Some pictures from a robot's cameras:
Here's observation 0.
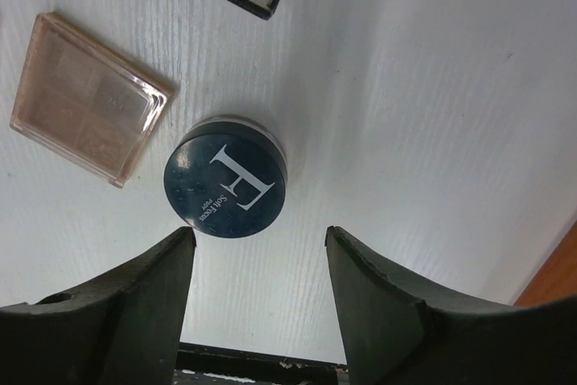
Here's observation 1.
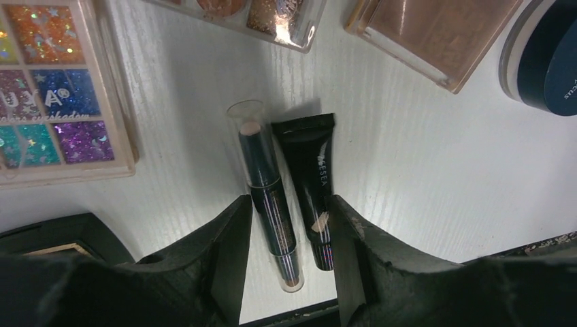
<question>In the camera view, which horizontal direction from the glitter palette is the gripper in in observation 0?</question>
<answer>right</answer>
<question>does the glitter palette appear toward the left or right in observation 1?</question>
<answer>left</answer>
